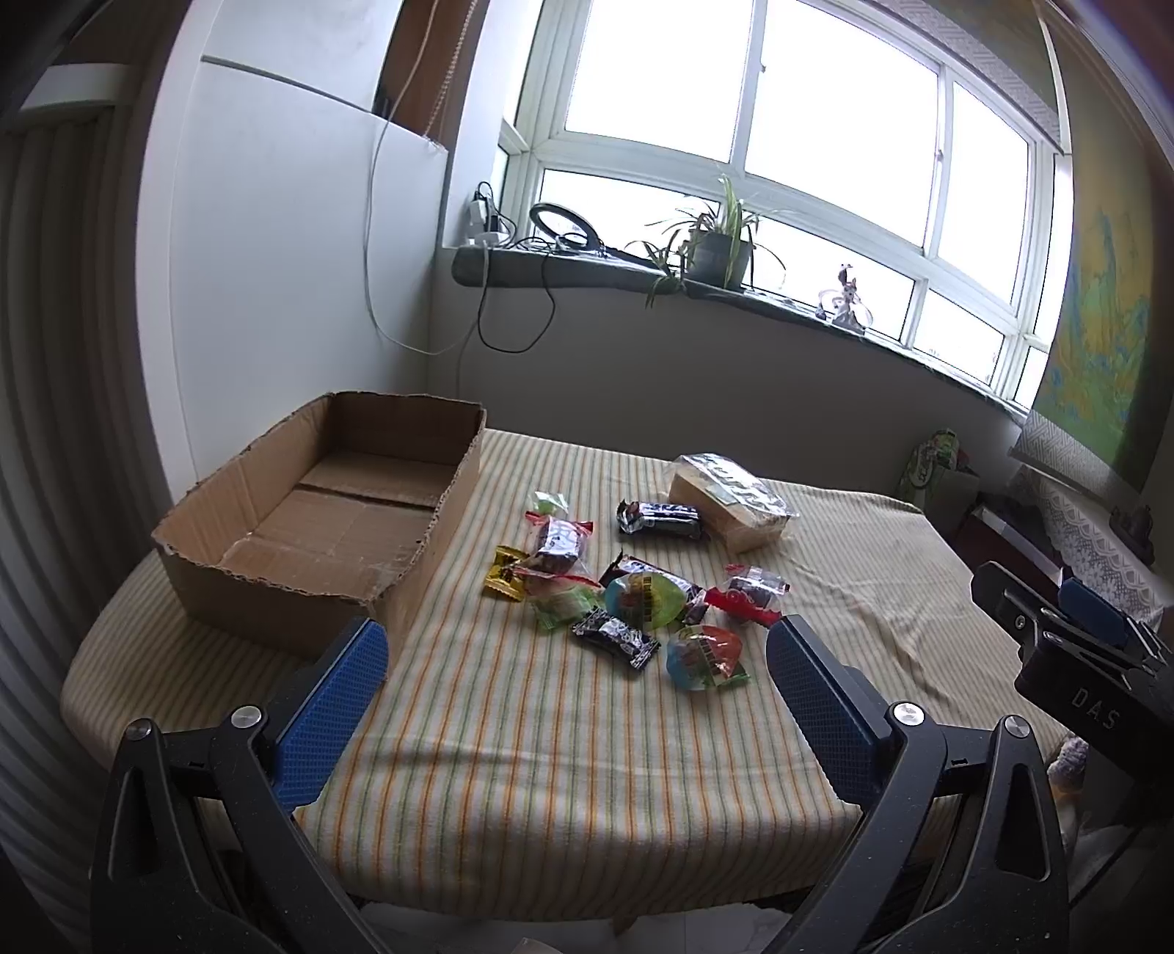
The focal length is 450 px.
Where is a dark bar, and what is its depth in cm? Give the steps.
Location: (661, 519)
Edges: (615, 517), (702, 522)
Apparent span = √((702 - 615)² + (522 - 517)²) = 87 px
Physical span ≈ 7.5 cm
Distance from the camera = focal length × physical span / apparent span = 450 × 7.5 / 87 = 38.8 cm
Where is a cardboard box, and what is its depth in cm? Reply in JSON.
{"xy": [323, 514], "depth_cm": 31.8}
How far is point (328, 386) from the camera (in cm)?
51.6
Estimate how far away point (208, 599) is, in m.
0.183
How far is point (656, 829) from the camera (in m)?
0.162
